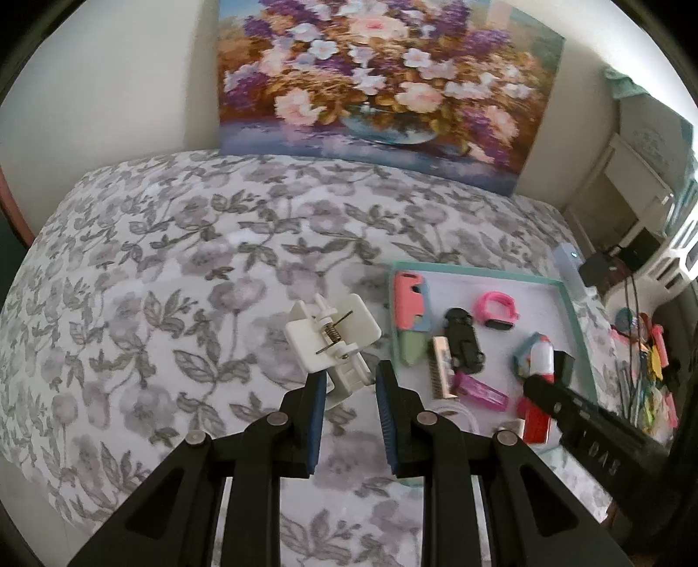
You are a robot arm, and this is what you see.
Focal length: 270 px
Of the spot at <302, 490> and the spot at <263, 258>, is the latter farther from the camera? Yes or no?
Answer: yes
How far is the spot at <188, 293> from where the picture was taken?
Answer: Roughly 11.0 inches.
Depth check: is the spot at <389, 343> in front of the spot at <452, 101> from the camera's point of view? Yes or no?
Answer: yes
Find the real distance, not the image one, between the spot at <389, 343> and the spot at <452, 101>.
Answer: Around 16.2 inches, point to point.
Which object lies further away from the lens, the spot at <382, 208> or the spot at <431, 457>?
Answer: That's the spot at <382, 208>.
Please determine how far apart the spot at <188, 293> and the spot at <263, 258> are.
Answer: I get 4.1 inches.
